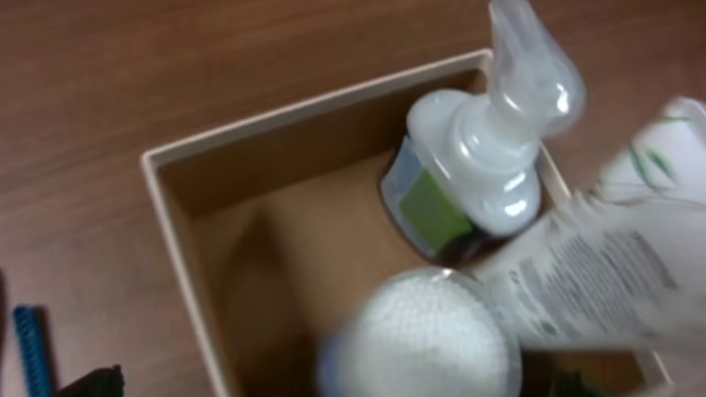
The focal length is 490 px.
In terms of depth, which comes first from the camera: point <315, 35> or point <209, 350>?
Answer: point <209, 350>
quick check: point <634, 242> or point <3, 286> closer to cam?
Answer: point <634, 242>
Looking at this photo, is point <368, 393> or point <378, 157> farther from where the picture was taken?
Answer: point <378, 157>
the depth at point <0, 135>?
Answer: 32.4 centimetres
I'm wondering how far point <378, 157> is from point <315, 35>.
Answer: 11.0 centimetres
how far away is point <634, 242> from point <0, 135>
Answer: 37.2 centimetres
